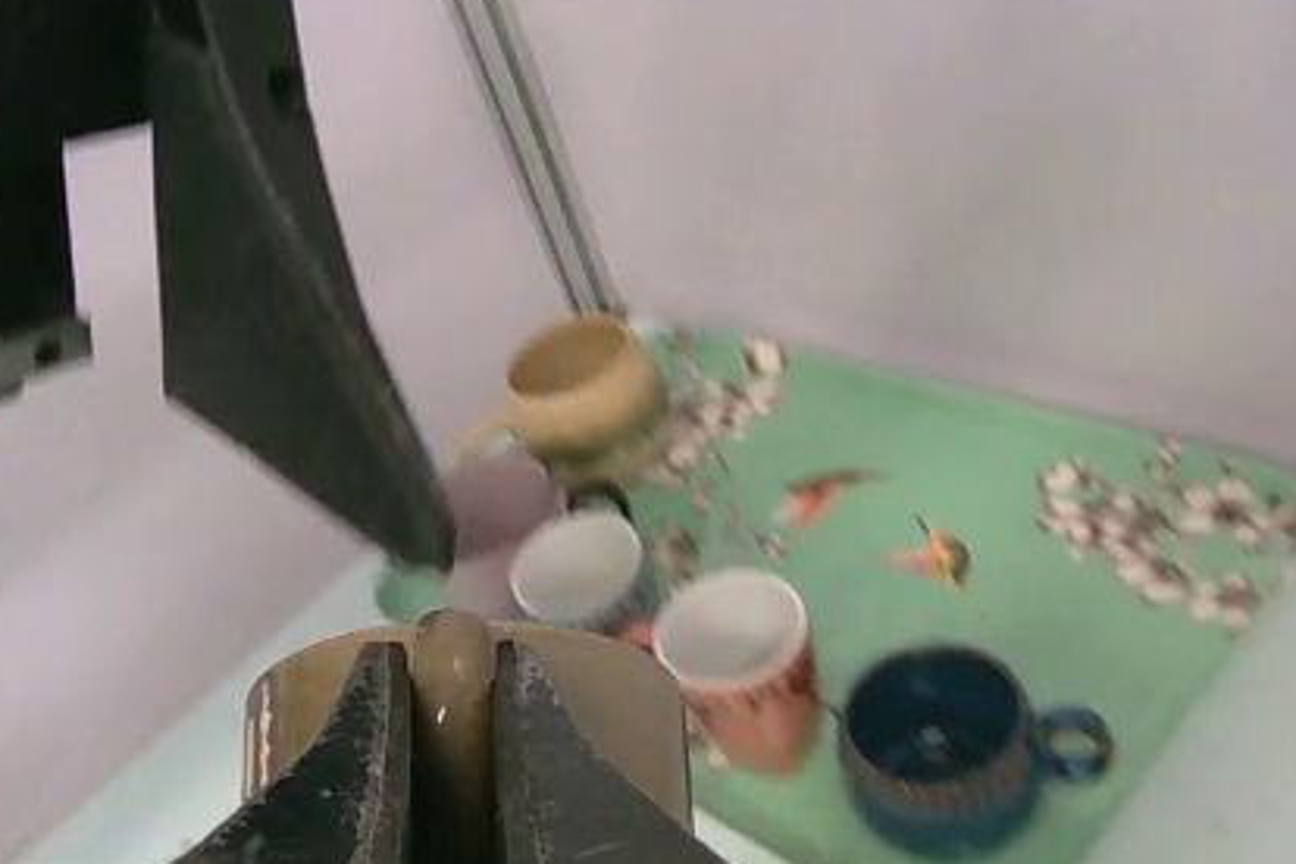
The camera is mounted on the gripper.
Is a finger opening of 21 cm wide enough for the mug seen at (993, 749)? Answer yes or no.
Yes

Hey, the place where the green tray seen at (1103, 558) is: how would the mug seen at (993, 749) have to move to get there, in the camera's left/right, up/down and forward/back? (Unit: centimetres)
8.8 cm right; 8.2 cm up; 7.6 cm forward

